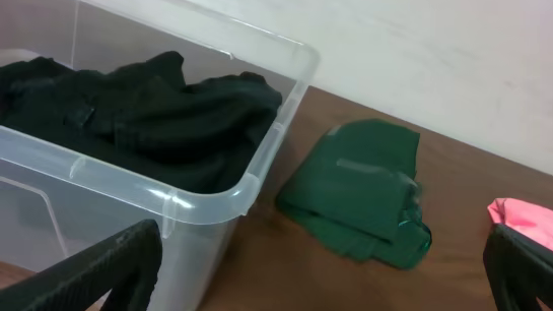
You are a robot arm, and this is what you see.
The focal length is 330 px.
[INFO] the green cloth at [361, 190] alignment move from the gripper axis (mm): right: 40 / down: 131
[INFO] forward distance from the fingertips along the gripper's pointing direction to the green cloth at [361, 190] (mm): 213
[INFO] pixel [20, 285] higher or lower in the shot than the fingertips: lower
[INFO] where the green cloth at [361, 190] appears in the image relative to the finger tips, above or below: above
